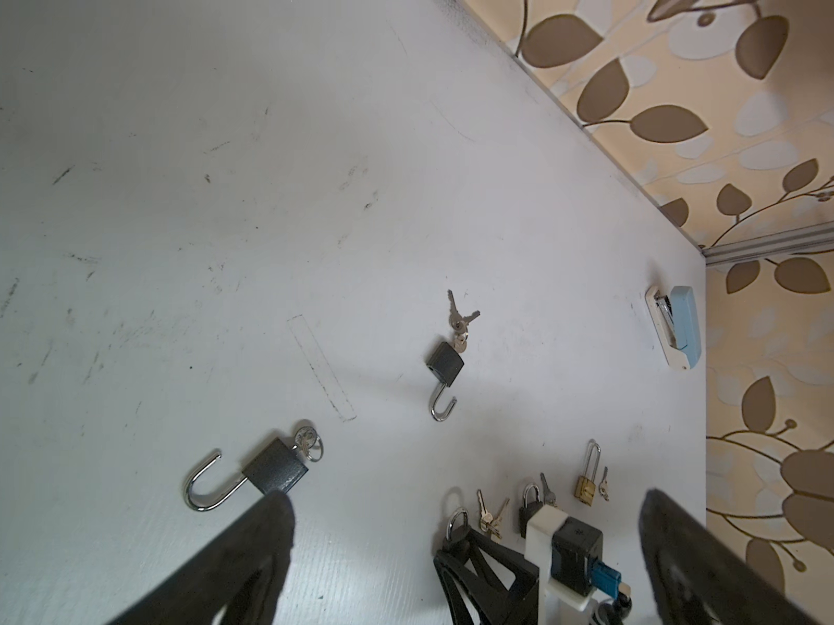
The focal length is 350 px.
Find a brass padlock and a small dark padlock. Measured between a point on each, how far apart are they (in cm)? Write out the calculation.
Brass padlock: at (585, 489), depth ~ 44.8 cm
Small dark padlock: at (446, 363), depth ~ 33.5 cm
Offset in the image plane ~ 23.9 cm
Depth offset = 44.8 - 33.5 = 11.3 cm
Straight-line distance = sqrt(offset in the image plane**2 + depth offset**2) = sqrt(23.9**2 + 11.3**2) = 26.4 cm
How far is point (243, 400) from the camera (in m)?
0.24
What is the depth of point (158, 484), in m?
0.21
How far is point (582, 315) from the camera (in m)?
0.50
